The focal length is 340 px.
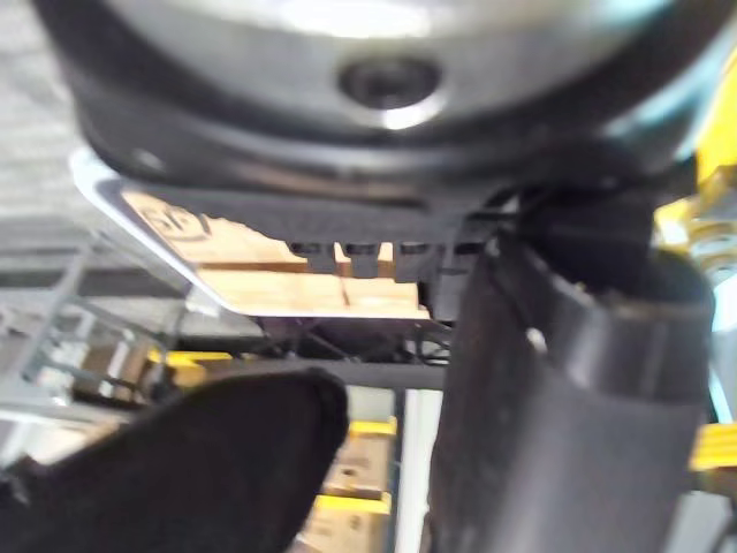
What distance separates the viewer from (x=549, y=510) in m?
0.050

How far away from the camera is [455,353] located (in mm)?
70

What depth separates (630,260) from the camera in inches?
1.84

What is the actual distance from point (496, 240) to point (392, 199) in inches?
0.73

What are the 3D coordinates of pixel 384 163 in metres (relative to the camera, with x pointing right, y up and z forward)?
(0.000, 0.019, 0.048)

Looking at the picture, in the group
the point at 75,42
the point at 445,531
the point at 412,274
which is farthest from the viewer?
the point at 412,274

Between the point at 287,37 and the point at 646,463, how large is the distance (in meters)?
0.069

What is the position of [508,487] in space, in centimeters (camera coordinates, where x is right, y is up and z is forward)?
(1.9, -2.9, 5.3)

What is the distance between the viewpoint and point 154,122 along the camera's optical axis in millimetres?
44

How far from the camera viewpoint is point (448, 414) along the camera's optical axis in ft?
0.230

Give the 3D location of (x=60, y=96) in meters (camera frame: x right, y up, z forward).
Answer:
(-0.893, 0.559, 0.933)

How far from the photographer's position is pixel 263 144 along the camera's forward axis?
47 millimetres

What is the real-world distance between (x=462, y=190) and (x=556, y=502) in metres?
0.047

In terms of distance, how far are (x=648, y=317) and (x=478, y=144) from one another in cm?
3.0

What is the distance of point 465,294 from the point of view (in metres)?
0.066

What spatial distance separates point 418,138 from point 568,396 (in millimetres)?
40

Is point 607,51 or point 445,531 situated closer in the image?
point 607,51

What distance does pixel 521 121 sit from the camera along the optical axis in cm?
4.4

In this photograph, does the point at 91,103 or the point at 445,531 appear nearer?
the point at 91,103

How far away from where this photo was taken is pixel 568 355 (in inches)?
1.75

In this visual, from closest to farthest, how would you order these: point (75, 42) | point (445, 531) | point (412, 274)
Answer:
point (75, 42)
point (445, 531)
point (412, 274)

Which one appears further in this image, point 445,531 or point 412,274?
point 412,274

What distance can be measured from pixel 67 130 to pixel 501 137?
4.916 feet
